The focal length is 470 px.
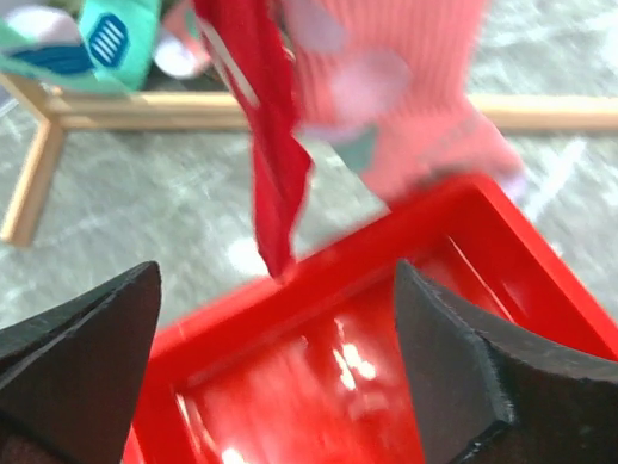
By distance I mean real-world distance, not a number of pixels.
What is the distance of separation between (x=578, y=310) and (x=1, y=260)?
18.27 inches

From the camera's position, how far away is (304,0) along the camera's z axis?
0.181 m

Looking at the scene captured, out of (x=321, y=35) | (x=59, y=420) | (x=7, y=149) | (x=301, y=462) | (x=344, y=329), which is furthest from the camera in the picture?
(x=7, y=149)

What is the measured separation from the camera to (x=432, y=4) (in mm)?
193

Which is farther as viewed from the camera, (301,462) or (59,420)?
(301,462)

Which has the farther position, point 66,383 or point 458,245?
point 458,245

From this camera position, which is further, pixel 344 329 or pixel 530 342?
pixel 344 329

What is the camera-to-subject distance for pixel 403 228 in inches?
12.81

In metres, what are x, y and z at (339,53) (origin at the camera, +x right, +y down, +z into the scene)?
(0.013, -0.080, 0.207)

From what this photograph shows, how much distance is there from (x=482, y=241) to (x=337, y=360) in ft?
0.459

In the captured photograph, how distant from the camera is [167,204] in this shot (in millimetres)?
427

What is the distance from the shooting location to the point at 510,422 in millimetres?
71

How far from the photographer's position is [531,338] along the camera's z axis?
0.089 m

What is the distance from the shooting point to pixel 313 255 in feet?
1.030

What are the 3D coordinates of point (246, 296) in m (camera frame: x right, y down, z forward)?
(-0.041, 0.042, 0.307)

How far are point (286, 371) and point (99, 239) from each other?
20.9 cm

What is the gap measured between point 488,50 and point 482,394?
46.3cm

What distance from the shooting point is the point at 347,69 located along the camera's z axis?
217 mm

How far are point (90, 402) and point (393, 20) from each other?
0.180 metres

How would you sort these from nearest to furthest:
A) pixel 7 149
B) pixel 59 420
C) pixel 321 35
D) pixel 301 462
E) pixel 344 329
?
1. pixel 59 420
2. pixel 321 35
3. pixel 301 462
4. pixel 344 329
5. pixel 7 149

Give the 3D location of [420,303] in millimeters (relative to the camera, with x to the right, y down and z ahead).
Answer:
(28, 18, 119)

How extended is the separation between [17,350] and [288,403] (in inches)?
11.65

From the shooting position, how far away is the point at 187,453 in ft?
1.092
